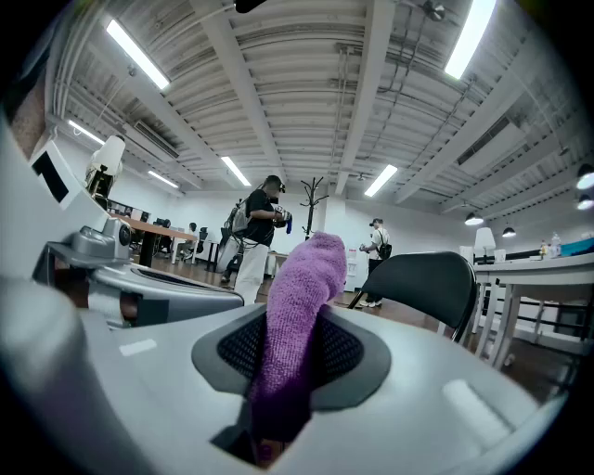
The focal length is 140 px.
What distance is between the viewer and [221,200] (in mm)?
4071

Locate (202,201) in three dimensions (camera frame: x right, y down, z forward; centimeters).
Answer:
(-304.8, -106.0, 412.5)

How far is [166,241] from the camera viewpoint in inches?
125.71

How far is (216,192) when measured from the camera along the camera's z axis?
4.130 m

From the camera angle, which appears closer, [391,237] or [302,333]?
[302,333]

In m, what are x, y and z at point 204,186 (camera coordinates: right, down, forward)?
(-3.086, -1.638, 4.207)

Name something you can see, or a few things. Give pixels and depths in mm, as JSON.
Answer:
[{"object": "purple cloth", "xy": [295, 320], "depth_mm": 77}]

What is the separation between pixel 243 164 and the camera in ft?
10.989

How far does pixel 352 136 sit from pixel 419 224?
135.07 inches

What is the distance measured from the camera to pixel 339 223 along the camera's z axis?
143.36 inches

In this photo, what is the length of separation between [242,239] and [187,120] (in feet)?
9.435

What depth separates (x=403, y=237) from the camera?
3425 mm

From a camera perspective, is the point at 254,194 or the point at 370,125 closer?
the point at 254,194

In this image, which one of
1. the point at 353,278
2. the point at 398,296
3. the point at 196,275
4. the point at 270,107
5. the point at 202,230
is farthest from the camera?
the point at 202,230

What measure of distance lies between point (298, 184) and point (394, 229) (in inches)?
123.33

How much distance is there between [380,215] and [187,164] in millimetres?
5882

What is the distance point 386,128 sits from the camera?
5.902ft

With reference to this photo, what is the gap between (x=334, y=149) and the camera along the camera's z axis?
8.495 ft
